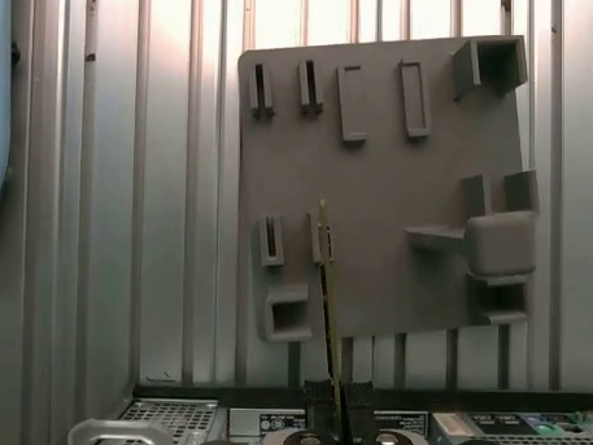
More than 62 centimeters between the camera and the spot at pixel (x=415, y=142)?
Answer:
No
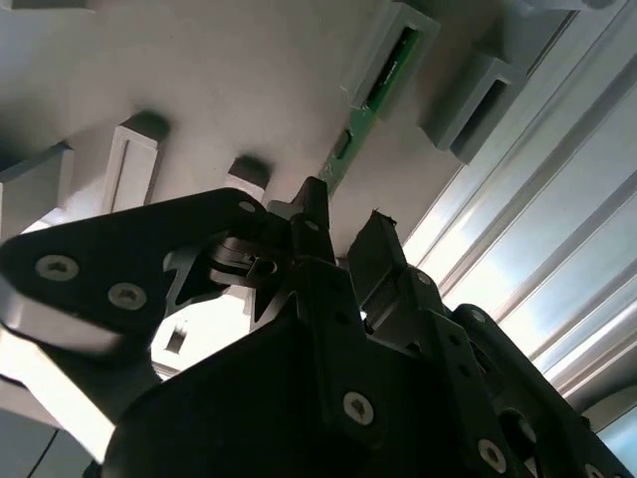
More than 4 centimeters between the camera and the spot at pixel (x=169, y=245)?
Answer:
Yes
